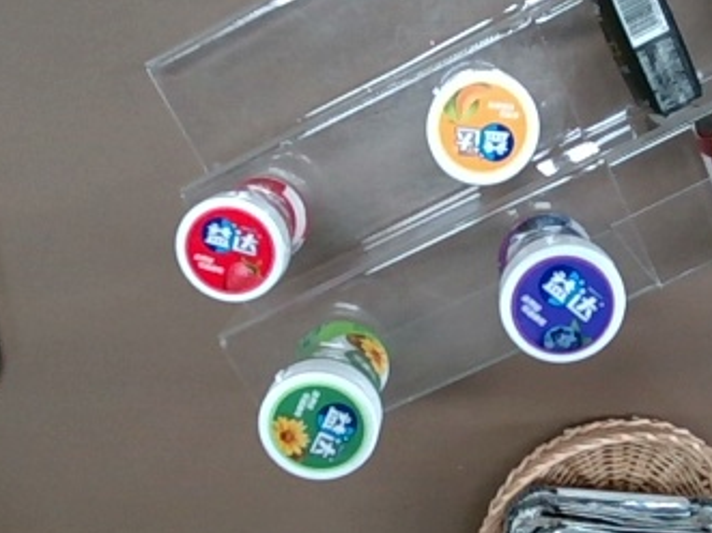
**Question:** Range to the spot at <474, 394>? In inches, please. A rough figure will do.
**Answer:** Estimated at 24 in.

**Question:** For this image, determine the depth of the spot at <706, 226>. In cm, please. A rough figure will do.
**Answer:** It's 52 cm away.

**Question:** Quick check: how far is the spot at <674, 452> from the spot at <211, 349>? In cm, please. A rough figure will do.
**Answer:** Roughly 34 cm in a straight line.

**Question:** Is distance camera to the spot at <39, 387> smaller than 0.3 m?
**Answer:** Nope.

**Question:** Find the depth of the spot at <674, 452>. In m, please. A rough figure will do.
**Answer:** 0.58 m.

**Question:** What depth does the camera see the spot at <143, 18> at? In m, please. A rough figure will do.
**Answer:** 0.58 m.

